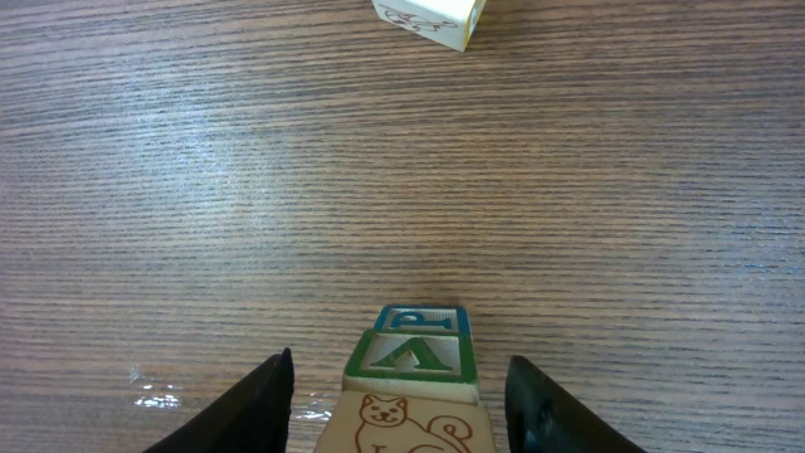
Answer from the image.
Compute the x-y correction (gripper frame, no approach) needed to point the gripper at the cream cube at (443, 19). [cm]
right: 1.2 cm, up: 7.6 cm
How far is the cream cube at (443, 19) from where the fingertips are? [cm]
9.3 cm
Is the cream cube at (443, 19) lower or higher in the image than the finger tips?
higher
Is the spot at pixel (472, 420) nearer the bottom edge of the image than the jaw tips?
yes
